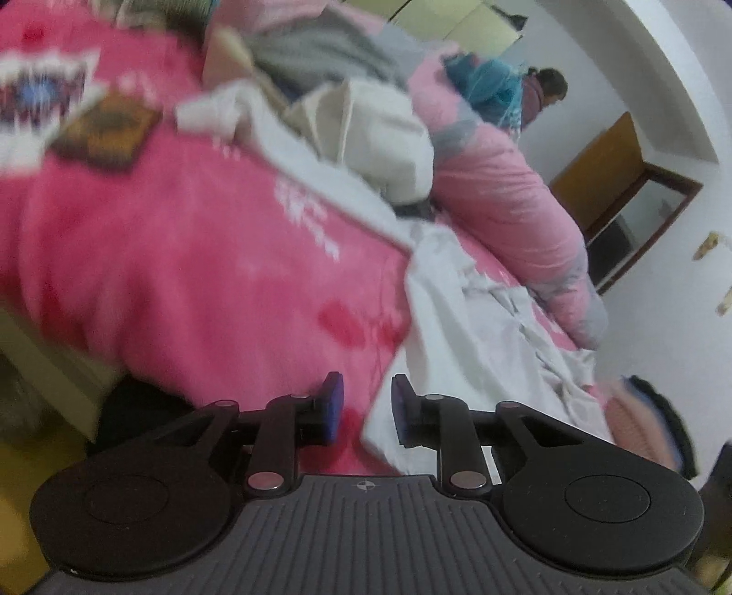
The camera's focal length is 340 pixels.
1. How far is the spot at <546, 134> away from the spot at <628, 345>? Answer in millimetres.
1682 millimetres.
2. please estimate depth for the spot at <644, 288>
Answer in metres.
1.653 metres.
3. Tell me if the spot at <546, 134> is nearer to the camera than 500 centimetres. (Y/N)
Y.
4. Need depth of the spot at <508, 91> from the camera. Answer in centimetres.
83.5 centimetres.
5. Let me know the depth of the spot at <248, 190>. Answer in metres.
0.286 metres.
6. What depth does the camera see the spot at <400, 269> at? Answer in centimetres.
41.6 centimetres.
